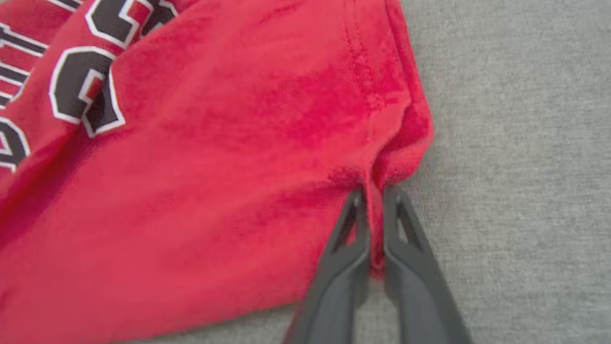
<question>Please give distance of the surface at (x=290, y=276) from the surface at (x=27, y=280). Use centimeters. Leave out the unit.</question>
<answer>12.0</answer>
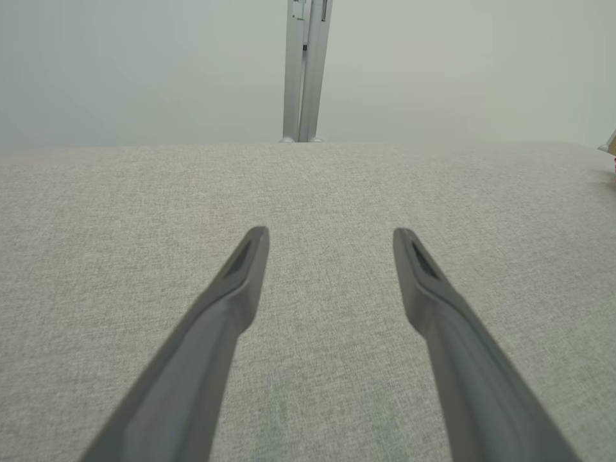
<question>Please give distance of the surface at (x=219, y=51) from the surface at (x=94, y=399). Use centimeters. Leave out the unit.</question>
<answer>56.7</answer>
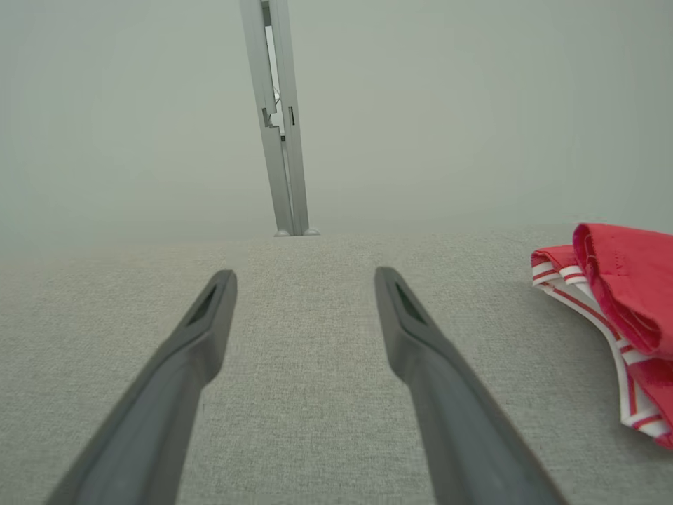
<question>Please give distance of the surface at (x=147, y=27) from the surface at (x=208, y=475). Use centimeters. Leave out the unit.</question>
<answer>73.1</answer>
